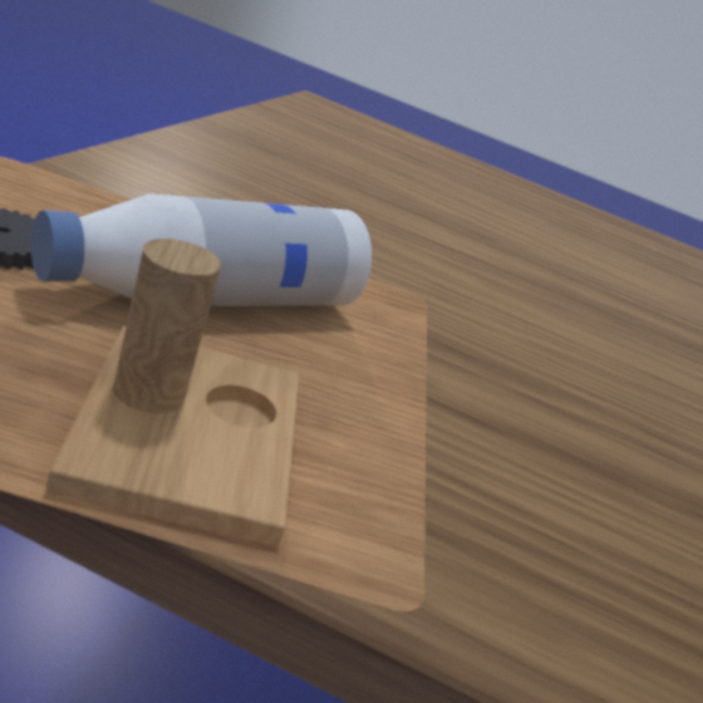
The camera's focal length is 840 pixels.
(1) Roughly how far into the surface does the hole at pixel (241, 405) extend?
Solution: 0.7 centimeters
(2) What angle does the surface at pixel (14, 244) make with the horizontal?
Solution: 0 deg
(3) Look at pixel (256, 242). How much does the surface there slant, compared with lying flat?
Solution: 51 deg
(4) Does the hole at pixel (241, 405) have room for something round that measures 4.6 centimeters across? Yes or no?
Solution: no
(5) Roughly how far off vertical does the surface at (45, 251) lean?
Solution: 0 deg
